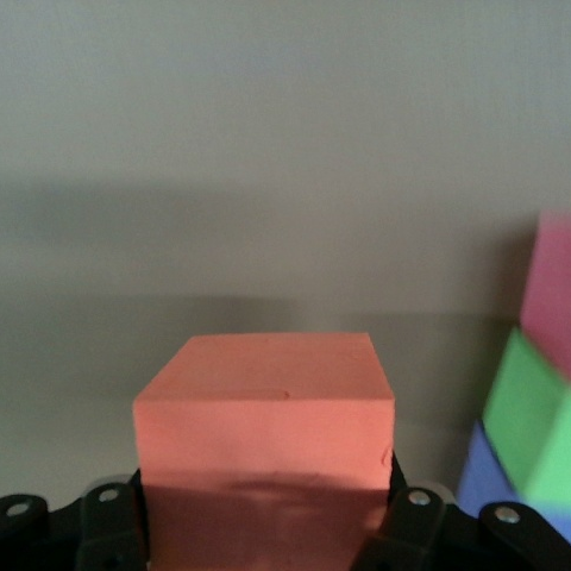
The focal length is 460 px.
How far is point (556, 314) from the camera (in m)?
0.20
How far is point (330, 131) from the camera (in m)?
0.21
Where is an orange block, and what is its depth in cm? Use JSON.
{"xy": [263, 431], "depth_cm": 10.9}
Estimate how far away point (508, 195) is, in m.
0.22
